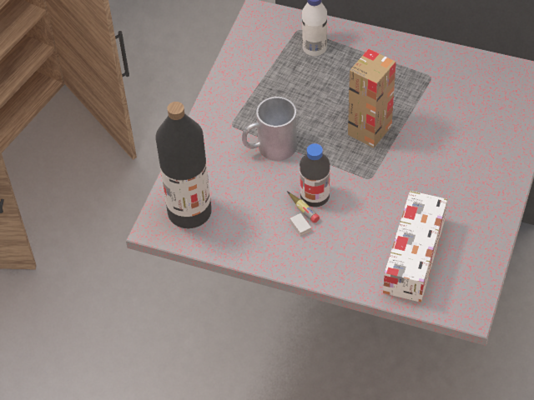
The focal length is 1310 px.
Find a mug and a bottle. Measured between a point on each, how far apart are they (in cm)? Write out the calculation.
Mug: at (274, 129), depth ≈ 258.2 cm
Bottle: at (314, 177), depth ≈ 251.2 cm
Offset across the image ≈ 12.2 cm
Depth offset = 258.2 - 251.2 = 7.0 cm
Total distance = √(offset across the image² + depth offset²) = √(12.2² + 7.0²) = 14.1 cm
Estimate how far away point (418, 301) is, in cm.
244.8
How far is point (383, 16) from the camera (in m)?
3.155
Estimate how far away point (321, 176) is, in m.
2.515
